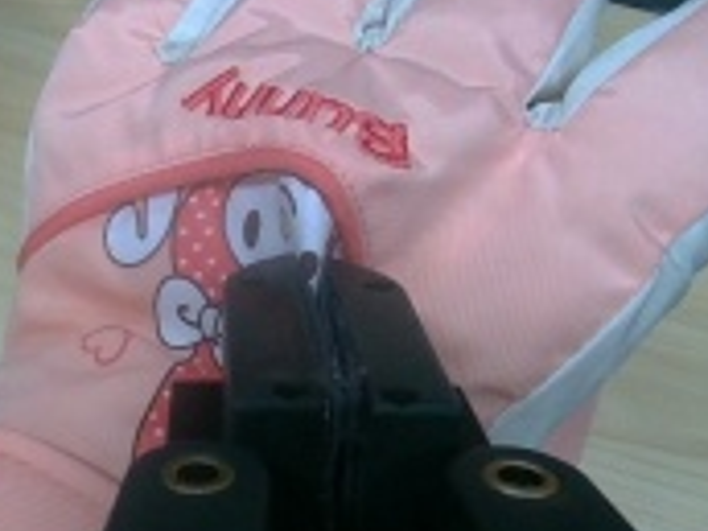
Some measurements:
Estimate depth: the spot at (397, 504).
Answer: approx. 8.0 cm
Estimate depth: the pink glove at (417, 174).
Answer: approx. 13.7 cm
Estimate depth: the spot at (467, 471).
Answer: approx. 7.5 cm
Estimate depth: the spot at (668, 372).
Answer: approx. 36.0 cm
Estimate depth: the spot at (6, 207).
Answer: approx. 35.7 cm
